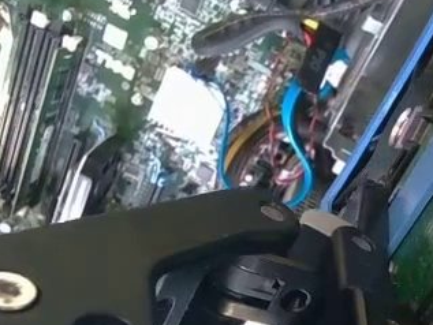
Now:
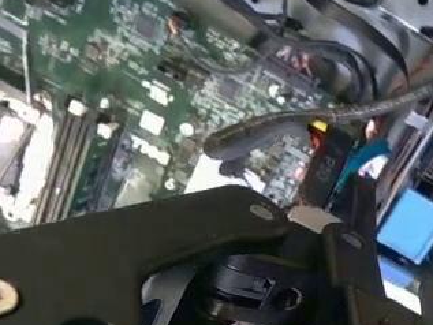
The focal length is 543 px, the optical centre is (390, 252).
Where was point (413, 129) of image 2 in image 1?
[369, 35]
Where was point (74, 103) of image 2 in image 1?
[36, 14]
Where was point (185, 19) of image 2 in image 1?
out of view
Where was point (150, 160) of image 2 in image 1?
[115, 75]
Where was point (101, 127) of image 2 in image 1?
[66, 39]
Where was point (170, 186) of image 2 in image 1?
[136, 101]
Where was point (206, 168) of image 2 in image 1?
[172, 82]
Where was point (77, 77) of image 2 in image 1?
out of view
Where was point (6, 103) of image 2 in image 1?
out of view
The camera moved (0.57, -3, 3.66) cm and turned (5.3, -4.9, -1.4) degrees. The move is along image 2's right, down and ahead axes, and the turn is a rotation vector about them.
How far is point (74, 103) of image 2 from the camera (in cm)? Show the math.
Match in image 1: (36, 14)
Lens distortion: too large to triangulate
Estimated depth ≈ 33.1 cm
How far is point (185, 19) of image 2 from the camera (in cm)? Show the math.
Match in image 1: out of view, so can't triangulate
Estimated depth ≈ 32.3 cm
